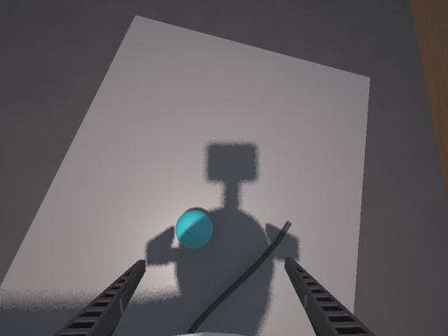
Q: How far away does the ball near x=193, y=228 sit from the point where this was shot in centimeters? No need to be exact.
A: Somewhere near 22 centimeters.
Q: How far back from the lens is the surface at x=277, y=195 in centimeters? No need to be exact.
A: I'd say 28 centimeters.
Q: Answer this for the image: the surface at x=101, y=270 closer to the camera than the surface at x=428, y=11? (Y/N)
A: Y
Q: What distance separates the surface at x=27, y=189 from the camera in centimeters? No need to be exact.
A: Roughly 26 centimeters.
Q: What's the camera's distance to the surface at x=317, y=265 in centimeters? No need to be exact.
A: About 26 centimeters.
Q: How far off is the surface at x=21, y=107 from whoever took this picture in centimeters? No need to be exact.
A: The camera is 29 centimeters from the surface at x=21, y=107.
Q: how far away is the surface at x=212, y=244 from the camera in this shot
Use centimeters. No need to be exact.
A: Roughly 25 centimeters from the viewpoint.
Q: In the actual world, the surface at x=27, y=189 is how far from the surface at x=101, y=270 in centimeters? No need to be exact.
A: Approximately 14 centimeters.
